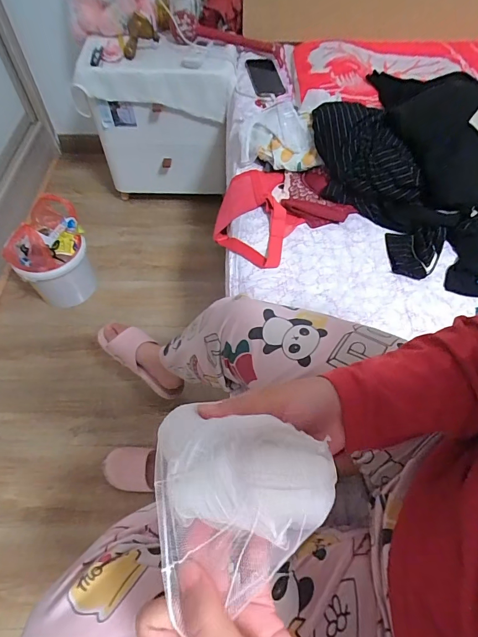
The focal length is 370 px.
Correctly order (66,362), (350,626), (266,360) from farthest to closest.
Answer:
(66,362)
(266,360)
(350,626)

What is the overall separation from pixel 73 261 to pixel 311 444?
35.49 inches

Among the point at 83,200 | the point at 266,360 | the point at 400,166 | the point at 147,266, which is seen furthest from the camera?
the point at 83,200

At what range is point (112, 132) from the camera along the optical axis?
107.8cm

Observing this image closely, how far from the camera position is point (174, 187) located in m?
1.246

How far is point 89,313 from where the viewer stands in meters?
1.056

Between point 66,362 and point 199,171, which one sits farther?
point 199,171

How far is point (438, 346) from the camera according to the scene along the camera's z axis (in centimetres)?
29.8

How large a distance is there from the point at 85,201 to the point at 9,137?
1.216 feet

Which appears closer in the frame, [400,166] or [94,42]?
[400,166]

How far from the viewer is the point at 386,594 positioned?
316 millimetres

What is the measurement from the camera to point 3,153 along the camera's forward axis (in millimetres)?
1364

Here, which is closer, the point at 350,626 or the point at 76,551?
the point at 350,626

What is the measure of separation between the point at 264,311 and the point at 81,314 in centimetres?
75.3

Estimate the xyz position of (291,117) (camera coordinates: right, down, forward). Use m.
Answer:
(0.113, -0.433, 0.792)

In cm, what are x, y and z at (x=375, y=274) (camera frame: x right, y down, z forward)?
(24.8, -8.0, 66.8)

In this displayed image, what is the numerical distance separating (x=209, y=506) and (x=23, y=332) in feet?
3.445

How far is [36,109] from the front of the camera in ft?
4.242

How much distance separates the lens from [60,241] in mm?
984

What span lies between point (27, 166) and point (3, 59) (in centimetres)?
37.5

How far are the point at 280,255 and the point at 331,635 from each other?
538mm

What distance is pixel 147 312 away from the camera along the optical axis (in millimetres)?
1082

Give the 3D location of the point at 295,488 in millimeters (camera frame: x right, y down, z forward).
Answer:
(32, 97, 209)
